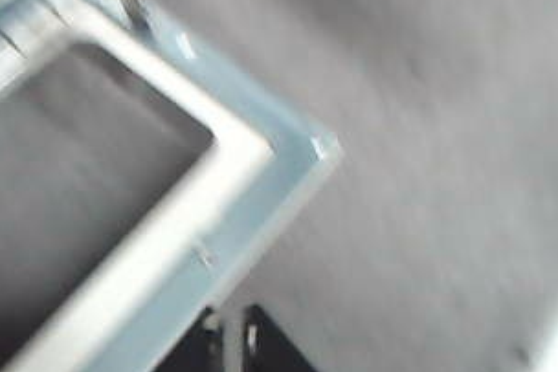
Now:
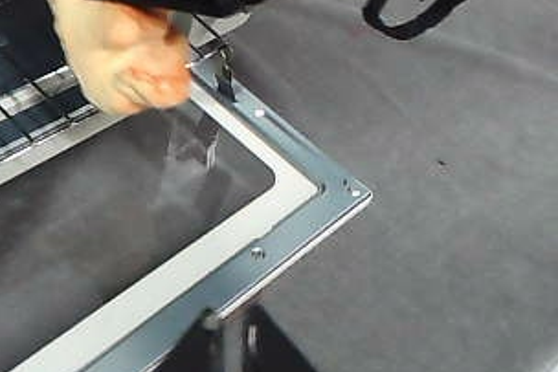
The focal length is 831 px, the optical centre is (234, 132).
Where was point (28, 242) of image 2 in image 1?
out of view
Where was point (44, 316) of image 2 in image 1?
out of view
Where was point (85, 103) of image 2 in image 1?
out of view
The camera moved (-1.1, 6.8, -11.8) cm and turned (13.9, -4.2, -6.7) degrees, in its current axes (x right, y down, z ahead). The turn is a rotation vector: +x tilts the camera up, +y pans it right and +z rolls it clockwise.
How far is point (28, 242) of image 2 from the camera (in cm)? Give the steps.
Match in image 1: out of view, so can't triangulate
Depth by eye ~ 45.1 cm
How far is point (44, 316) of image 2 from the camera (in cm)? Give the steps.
Match in image 1: out of view, so can't triangulate
Depth by eye ~ 42.4 cm
